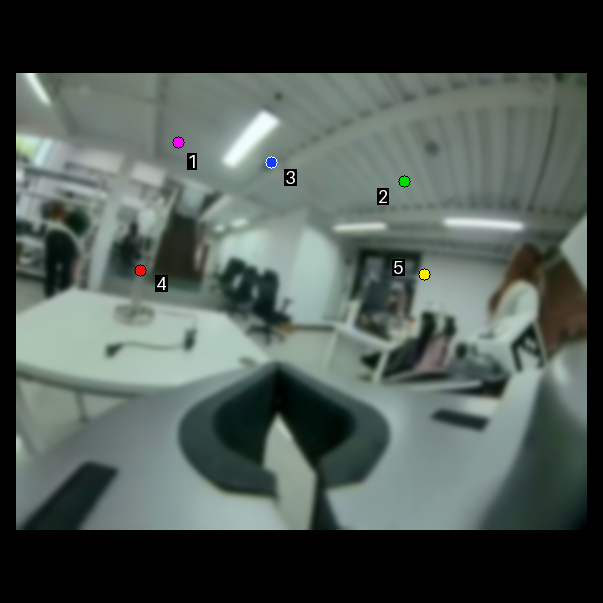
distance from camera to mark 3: 2.2 metres
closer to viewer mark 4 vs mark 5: mark 4
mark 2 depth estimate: 2.1 metres
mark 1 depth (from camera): 1.7 metres
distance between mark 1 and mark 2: 3.6 metres
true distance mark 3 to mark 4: 2.8 metres
